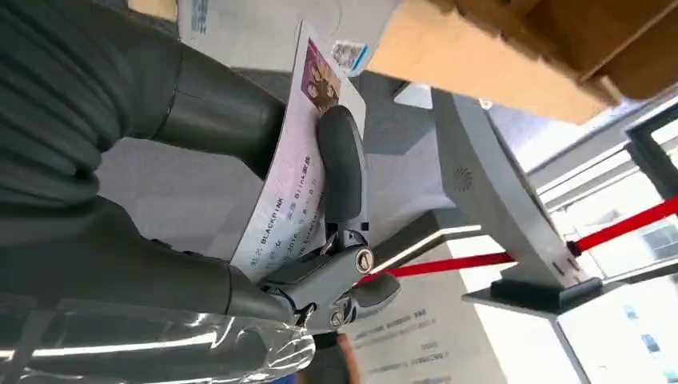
The spot at column 352, row 32 further away than the spot at column 622, row 34? Write 1 for yes and 0 for no.
Answer:
1
What distance is the spot at column 528, row 35 from the camera at (meters)?
Answer:
0.177 meters.
Relative to the spot at column 583, row 52, how far back does the spot at column 355, row 50 sit (meters)?
Answer:
0.065 meters.
Find out if the spot at column 600, row 221 is farther than 1 meter from the camera
Write 1 for yes and 0 for no.
Answer:
1
Looking at this photo, what's the depth of the spot at column 516, row 37 (meters)?
Answer:
0.168 meters.
